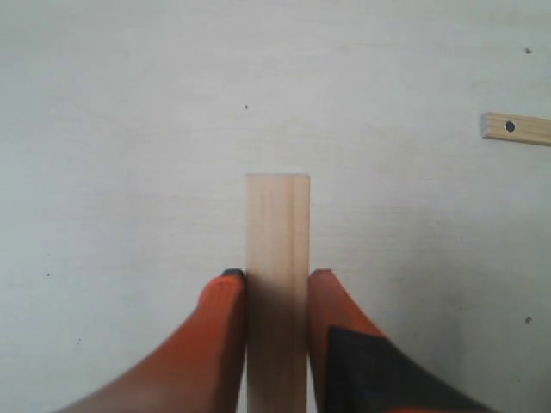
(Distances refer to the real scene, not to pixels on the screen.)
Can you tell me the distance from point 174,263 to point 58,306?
0.066 metres

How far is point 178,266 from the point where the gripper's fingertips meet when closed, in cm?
14.8

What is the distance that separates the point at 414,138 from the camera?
304 millimetres

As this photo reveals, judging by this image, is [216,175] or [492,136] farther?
[492,136]

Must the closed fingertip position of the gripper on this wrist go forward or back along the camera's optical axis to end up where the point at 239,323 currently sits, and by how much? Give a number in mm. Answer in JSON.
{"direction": "back", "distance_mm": 34}

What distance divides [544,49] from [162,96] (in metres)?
0.301

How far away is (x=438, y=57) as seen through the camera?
12.58 inches

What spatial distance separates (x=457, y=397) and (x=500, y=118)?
301 millimetres

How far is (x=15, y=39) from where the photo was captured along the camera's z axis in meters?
0.256

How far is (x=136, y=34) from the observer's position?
273 millimetres

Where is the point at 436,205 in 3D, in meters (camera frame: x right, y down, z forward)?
(0.114, 0.012, 0.299)

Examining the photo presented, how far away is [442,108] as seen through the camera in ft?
1.025

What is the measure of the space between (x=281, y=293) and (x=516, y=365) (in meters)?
0.270

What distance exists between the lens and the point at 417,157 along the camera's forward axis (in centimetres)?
30.2

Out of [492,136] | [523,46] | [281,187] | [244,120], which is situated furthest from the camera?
[523,46]

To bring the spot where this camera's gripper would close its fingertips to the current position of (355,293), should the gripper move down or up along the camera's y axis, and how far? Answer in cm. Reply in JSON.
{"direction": "down", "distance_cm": 3.7}

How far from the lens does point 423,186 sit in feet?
0.981

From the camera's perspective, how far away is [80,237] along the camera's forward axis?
0.807 ft

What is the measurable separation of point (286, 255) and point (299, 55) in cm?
21.9

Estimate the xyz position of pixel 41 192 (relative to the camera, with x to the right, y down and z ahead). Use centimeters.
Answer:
(-13.3, 0.3, 24.6)

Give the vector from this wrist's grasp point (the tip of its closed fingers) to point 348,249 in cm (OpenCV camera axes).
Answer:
(4.7, 0.9, 16.0)

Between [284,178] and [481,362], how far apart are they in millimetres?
256

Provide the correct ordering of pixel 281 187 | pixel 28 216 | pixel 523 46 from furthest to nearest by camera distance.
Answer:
pixel 523 46 → pixel 28 216 → pixel 281 187

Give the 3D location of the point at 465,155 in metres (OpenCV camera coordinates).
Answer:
(0.139, -0.023, 0.310)

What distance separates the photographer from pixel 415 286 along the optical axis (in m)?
0.285

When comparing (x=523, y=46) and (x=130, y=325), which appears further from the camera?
(x=523, y=46)

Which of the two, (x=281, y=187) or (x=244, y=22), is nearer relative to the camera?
(x=281, y=187)
